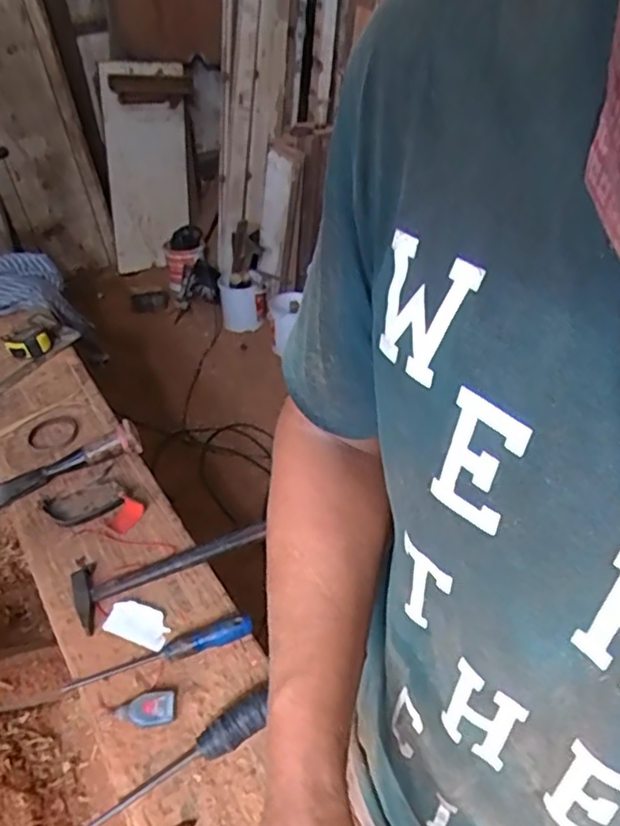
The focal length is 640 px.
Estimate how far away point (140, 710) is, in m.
0.69
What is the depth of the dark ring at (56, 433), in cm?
105.1
